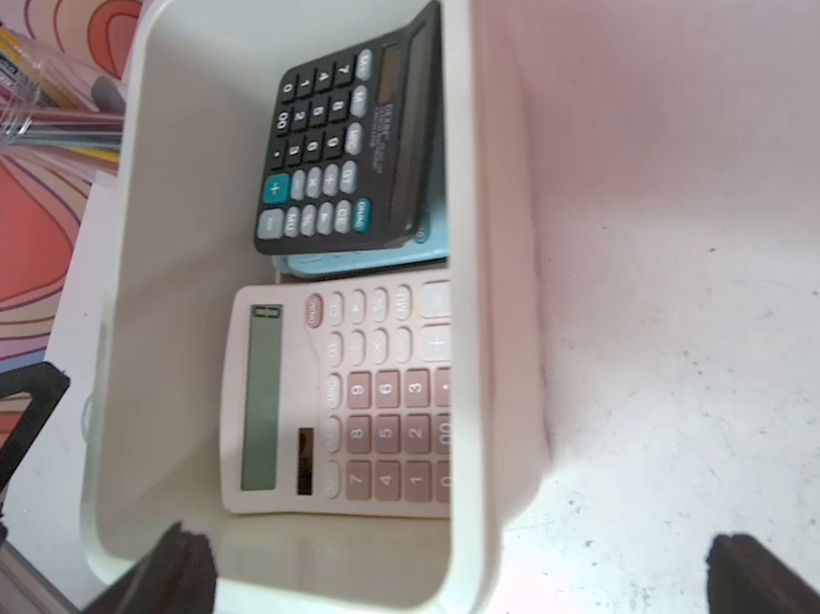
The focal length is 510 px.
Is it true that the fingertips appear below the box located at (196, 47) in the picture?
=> Yes.
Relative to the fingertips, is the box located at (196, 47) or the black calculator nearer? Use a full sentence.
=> Between the box and the black calculator, the closer to the fingers is the black calculator.
